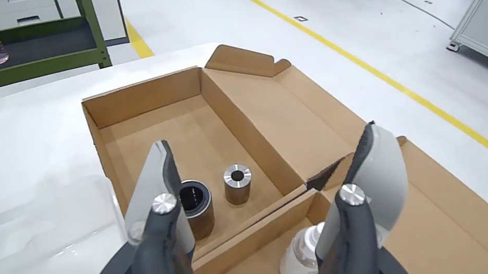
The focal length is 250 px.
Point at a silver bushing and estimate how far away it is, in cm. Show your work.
Pixel: (238, 184)
Edge pixels: (224, 184), (250, 184)
Apparent span = 250 - 224 = 26 px
Physical span ≈ 3.5 cm
Distance = focal length * physical span / apparent span = 250 * 3.5 / 26 = 33.7 cm
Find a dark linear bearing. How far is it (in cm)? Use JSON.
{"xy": [197, 208], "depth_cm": 28.8}
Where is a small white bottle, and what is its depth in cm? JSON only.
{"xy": [301, 257], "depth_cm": 24.2}
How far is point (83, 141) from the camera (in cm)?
42.8
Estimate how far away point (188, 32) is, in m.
1.959
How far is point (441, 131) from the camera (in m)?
1.475
